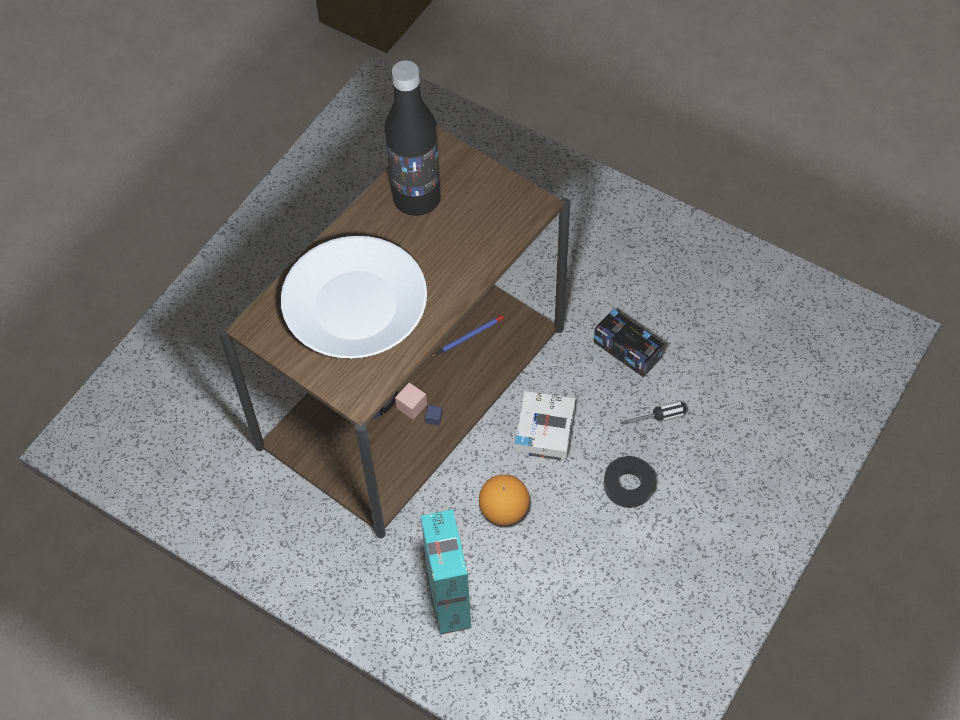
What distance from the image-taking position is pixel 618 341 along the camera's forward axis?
2057 mm

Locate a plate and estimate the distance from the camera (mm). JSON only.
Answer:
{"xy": [353, 297], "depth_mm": 1791}

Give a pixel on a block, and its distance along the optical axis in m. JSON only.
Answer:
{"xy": [433, 415], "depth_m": 2.016}

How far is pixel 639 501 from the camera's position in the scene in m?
1.96

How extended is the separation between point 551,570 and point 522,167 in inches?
25.78

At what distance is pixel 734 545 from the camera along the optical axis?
1942 mm

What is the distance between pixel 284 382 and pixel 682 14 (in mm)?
1959

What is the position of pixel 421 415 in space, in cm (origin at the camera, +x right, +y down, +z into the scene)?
(-7.9, 7.5, 203.9)

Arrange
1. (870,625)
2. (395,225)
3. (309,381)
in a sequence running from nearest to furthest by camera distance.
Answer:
(309,381) < (395,225) < (870,625)

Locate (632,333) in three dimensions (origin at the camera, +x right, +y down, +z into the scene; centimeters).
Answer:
(21.0, -3.6, 206.3)

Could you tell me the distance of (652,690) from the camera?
6.054 feet

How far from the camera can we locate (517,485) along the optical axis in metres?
1.93

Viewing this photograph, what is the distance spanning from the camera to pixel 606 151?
11.306 feet

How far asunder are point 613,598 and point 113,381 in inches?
29.69

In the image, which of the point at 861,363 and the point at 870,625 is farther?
the point at 870,625

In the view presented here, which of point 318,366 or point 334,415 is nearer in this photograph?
point 318,366

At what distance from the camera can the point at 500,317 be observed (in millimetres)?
2109

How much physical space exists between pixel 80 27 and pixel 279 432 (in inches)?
79.16

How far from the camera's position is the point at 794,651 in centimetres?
282.5
